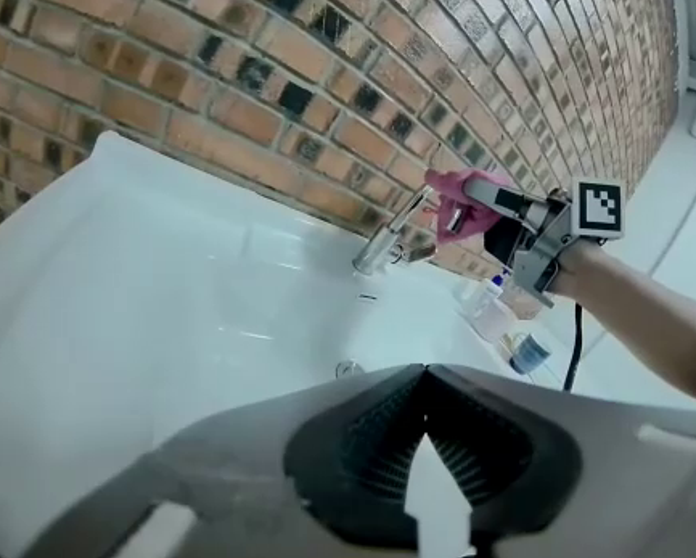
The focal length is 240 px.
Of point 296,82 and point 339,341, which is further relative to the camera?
point 339,341

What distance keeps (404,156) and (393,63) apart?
17.3 centimetres

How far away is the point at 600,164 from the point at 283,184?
110.4 cm

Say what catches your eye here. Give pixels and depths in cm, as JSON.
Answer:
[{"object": "faucet", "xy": [384, 248], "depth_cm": 46.6}]

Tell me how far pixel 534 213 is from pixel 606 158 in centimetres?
93.3

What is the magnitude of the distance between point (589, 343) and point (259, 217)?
1.719 metres

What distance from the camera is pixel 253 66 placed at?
0.277 metres

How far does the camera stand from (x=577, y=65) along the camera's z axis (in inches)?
11.22

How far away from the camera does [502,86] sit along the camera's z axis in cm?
33.3

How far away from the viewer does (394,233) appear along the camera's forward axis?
45.0 cm

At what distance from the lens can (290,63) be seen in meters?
0.283

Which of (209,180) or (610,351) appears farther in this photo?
(610,351)

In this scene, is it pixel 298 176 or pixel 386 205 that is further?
pixel 386 205

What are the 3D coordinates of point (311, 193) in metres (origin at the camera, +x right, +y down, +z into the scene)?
(-0.073, -0.155, 0.439)

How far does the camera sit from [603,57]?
254mm

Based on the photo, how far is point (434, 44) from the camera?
276mm

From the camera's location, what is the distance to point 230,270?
0.362 meters

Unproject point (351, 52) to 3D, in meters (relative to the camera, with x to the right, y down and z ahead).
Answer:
(-0.017, -0.341, 0.281)
